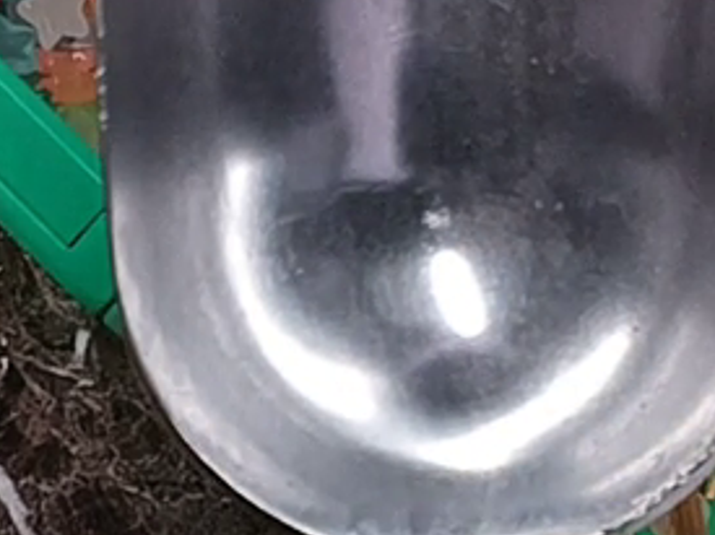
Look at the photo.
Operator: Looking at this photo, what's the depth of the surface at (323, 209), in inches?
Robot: 3.4
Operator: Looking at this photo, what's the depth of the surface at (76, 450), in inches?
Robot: 8.6
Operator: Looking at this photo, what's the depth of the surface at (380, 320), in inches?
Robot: 3.4
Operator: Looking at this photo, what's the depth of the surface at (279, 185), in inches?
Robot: 3.4
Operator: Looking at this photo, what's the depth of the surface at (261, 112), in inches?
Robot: 3.4
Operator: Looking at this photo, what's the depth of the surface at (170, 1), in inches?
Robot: 3.2
